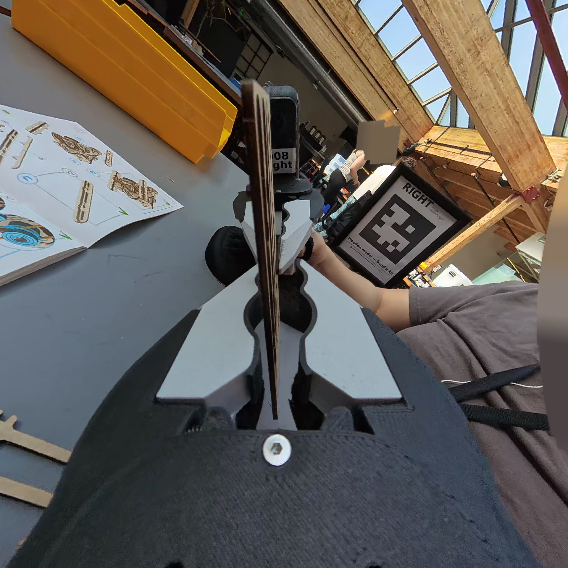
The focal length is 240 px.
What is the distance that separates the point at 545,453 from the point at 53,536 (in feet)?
1.162

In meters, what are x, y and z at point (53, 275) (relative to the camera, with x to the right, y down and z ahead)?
(-0.142, -0.005, 0.147)

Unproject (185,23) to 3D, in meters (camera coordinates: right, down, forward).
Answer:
(-1.954, -5.191, 4.749)

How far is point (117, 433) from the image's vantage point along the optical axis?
0.057 metres

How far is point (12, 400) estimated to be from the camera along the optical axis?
0.102 meters

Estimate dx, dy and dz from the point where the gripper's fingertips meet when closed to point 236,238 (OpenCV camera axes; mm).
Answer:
(-60, -44, 153)

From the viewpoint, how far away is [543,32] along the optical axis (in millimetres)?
2886

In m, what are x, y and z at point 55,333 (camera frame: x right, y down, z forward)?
(-0.123, 0.026, 0.128)

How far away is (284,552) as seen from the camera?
3.8 centimetres

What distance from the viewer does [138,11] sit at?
2712mm

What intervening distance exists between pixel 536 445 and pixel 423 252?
569mm

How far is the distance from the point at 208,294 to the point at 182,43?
1663 millimetres

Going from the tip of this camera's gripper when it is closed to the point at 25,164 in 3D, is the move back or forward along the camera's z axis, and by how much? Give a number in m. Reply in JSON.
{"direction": "forward", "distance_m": 0.022}

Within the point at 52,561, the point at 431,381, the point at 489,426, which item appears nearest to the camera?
the point at 52,561

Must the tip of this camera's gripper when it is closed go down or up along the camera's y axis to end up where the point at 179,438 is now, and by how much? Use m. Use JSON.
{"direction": "down", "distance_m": 0.048}

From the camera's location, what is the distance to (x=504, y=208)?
4.222 metres

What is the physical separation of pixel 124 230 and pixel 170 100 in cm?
28.3

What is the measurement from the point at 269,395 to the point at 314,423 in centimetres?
4.3

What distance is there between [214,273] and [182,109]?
0.988ft

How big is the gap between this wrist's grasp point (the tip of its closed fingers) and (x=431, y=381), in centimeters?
10.4

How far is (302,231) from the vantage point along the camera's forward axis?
0.642ft

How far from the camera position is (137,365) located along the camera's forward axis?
73 mm

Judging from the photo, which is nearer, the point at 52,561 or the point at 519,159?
the point at 52,561

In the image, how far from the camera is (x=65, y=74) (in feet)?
1.077

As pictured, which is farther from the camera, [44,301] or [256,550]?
[44,301]

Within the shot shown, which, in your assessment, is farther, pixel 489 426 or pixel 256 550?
pixel 489 426

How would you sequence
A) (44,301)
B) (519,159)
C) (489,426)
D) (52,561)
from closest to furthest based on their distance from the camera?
(52,561)
(44,301)
(489,426)
(519,159)
